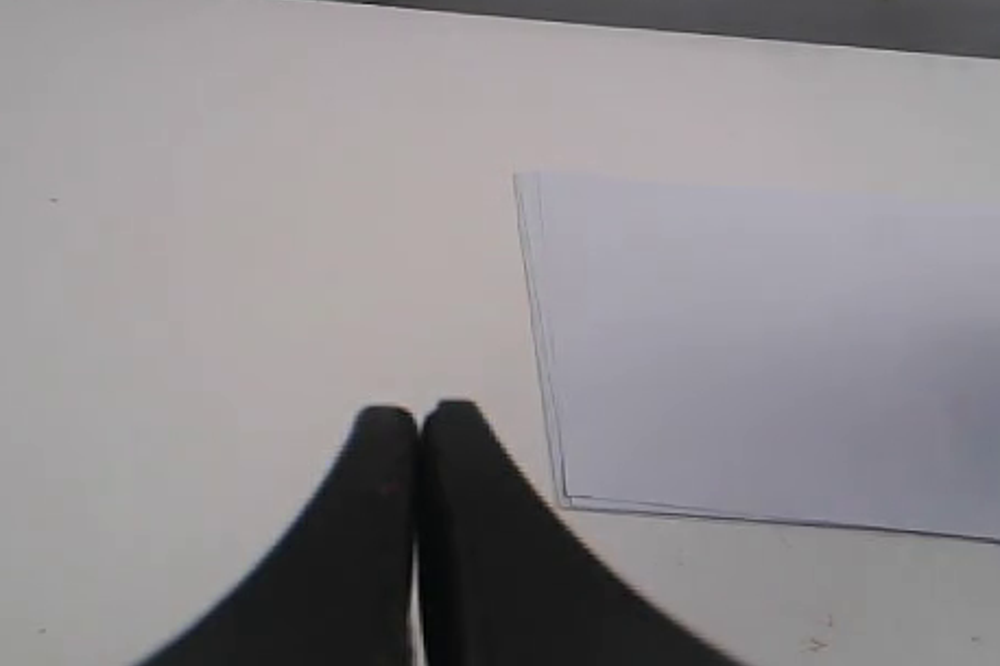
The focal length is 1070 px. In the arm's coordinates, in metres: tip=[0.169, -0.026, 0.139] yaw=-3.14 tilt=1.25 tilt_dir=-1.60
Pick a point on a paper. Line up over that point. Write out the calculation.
Paper: pixel (789, 357)
Spot straight below the gripper: below the image
Gap right in the image ≈ 0.164 m
Gap up in the image ≈ 0.224 m
Image right, in the arm's axes = (cos(yaw), sin(yaw)) = (cos(-3.14), sin(-3.14)) = (-1.000, -0.002)
Image up, in the arm's axes = (-sin(yaw), cos(yaw)) = (0.002, -1.000)
Move = gap right * image right + gap up * image up = 0.164 * (-1.000, -0.002) + 0.224 * (0.002, -1.000) = (-0.164, -0.224) m
Target = tip + move = (0.169, -0.026) + (-0.164, -0.224) = (0.005, -0.250) m
Distance to move = sqrt((-0.164)^2 + (-0.224)^2) = 0.278 m
Already lined up (within 0.02 m)? 0.278 >= 0.02, so no
